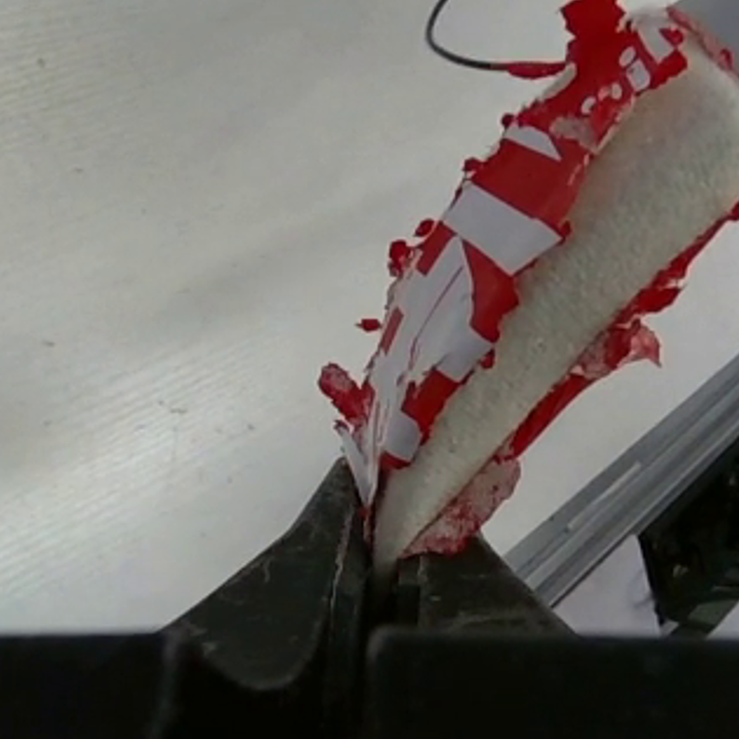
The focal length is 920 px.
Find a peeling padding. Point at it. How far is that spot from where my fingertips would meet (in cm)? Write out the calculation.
Where the fingertips would meet: at (401, 483), depth: about 14.9 cm
Peeling padding: at (571, 235), depth: about 8.6 cm
Forward = object depth - fingertip depth = 8.6 - 14.9 = -6.3 cm
Right of the fingertips: about 1.8 cm
Down from the fingertips: about -3.0 cm
Straight-line distance = sqrt(forward^2 + right^2 + down^2) = sqrt((-6.3)^2 + 1.8^2 + (-3.0)^2) = 7.2 cm
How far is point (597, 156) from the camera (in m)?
0.085
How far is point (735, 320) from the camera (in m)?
0.633
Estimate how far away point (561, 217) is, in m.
0.086
